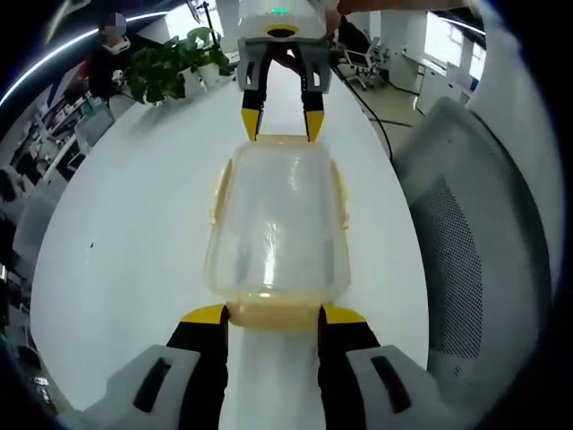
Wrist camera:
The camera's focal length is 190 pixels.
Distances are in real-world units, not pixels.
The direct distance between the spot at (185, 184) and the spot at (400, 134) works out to 204.1 centimetres.
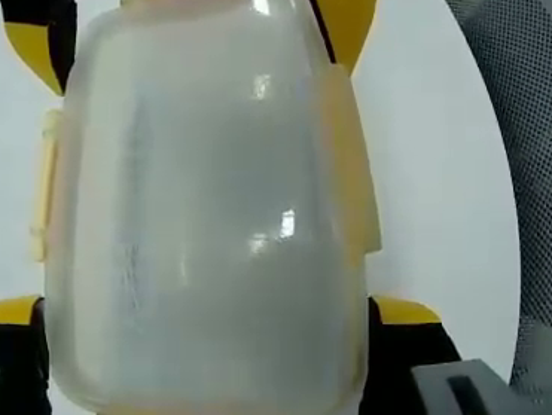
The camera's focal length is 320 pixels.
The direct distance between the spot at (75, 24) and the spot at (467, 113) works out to 22.4 centimetres.
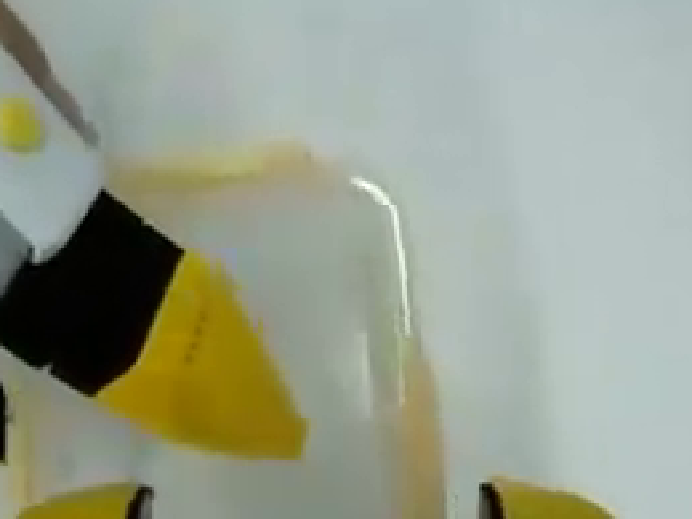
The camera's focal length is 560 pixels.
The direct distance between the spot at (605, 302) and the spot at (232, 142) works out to 16.6 centimetres.
